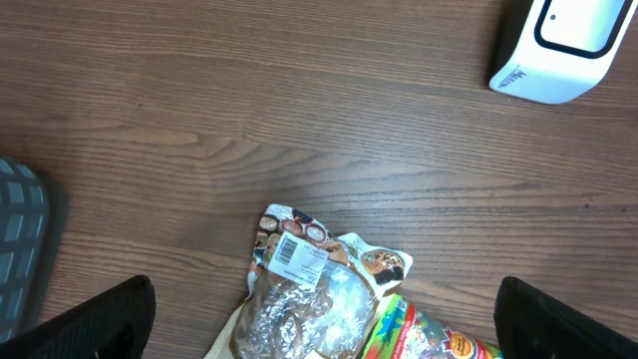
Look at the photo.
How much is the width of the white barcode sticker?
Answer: about 4.7 cm
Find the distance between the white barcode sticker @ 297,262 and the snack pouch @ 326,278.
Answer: about 3.1 cm
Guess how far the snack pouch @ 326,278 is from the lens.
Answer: about 30.3 cm
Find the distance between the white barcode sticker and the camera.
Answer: about 30.5 cm
